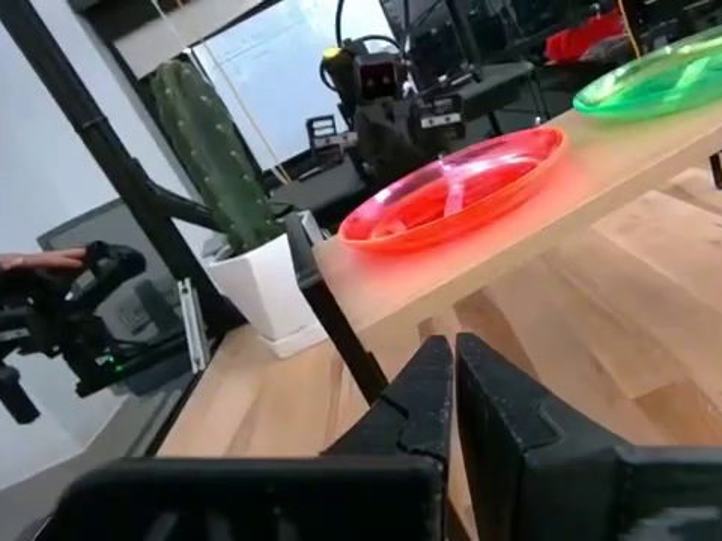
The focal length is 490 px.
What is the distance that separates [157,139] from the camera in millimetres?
3605

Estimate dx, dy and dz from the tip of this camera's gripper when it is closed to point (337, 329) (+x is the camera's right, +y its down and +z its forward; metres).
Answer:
(-0.030, 0.008, 0.111)

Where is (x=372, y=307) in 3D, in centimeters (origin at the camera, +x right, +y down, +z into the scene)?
(0.6, 1.8, 23.7)

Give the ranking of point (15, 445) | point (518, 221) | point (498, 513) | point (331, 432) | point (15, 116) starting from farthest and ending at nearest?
1. point (15, 445)
2. point (15, 116)
3. point (331, 432)
4. point (518, 221)
5. point (498, 513)

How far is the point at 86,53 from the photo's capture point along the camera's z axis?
130.62 inches

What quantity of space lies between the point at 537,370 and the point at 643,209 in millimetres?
265

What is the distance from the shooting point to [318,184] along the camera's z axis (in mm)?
1353

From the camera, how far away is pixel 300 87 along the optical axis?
123.12 inches

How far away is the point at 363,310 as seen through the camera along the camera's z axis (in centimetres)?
23.9

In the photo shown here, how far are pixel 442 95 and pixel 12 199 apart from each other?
2.903 m

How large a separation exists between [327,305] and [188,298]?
626 millimetres

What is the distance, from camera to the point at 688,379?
289 millimetres

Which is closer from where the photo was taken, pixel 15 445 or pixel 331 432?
pixel 331 432

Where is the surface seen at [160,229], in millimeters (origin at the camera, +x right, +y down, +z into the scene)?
(-299, -62, 761)

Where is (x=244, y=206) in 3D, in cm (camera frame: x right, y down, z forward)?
(-13.4, -7.5, 58.3)

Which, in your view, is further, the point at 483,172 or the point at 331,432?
the point at 331,432

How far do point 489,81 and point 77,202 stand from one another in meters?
2.577

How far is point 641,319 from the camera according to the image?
359mm

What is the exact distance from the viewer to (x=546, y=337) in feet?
1.307

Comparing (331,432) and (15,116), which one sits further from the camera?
(15,116)

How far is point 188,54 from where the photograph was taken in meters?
3.195

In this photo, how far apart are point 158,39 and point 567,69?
258.2 centimetres

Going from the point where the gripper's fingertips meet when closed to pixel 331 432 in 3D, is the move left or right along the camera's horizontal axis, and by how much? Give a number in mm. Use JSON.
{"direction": "left", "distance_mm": 45}

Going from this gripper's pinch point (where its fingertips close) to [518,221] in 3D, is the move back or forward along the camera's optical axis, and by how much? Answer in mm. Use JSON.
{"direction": "forward", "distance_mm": 137}

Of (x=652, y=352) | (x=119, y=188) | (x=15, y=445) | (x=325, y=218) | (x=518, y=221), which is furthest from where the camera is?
(x=15, y=445)

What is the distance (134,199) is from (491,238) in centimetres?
64.3

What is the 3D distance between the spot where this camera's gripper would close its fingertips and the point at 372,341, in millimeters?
118
